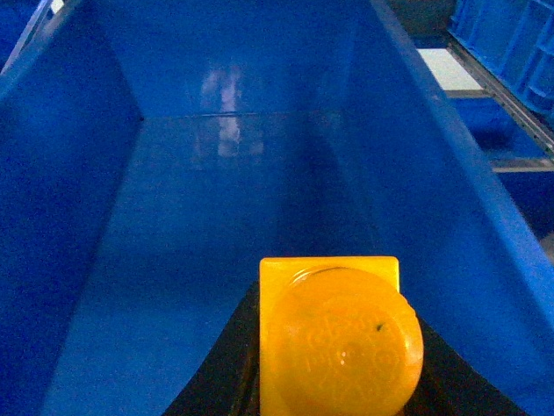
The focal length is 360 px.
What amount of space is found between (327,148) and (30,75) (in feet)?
1.057

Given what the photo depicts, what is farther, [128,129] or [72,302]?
[128,129]

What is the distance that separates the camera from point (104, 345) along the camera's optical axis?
1.015ft

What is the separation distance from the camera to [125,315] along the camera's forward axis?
0.328 metres

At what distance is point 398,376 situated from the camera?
0.059m

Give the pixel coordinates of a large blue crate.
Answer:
(103, 155)

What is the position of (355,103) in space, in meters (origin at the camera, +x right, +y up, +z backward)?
(0.104, 0.139, -0.468)

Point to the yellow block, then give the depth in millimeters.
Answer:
(335,335), 64 millimeters

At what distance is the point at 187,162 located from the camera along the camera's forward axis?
463 mm

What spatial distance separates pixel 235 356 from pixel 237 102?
0.488 meters

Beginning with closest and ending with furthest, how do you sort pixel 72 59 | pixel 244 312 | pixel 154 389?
pixel 244 312 < pixel 154 389 < pixel 72 59

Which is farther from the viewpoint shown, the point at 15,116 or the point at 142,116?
the point at 142,116

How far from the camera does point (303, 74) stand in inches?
19.27

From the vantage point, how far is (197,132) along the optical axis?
0.501 m

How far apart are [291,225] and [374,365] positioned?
1.093ft

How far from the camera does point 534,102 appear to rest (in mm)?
573

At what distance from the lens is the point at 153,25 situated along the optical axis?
440 mm

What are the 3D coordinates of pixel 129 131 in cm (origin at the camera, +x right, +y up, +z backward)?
(-19.9, 10.4, -48.6)

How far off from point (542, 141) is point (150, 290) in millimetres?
620
